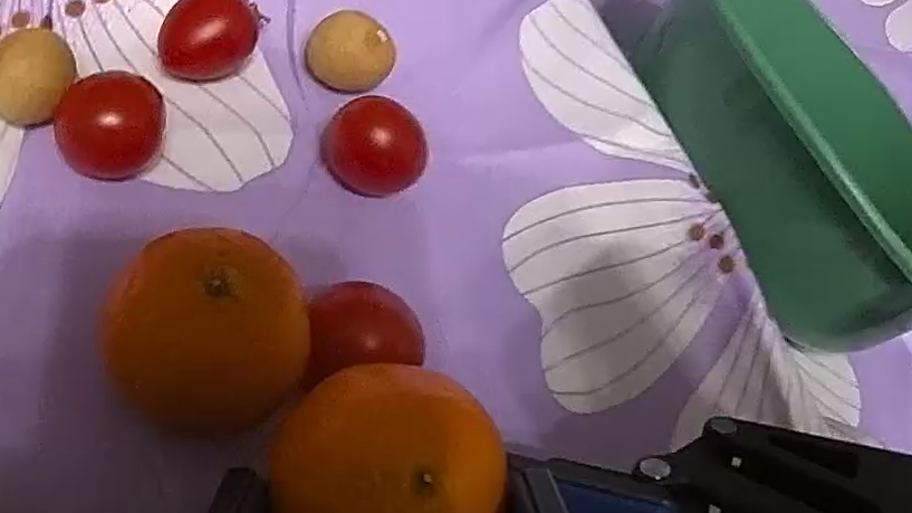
For which would a laser rangefinder at the camera measure a shorter light flight time: the orange at pixel 385,465 or the red tomato at pixel 373,148?
Answer:
The orange.
Sorting objects by depth in ascending order, with depth measured from the camera, which comes first, the orange at pixel 385,465 or the red tomato at pixel 373,148?
Answer:
The orange.
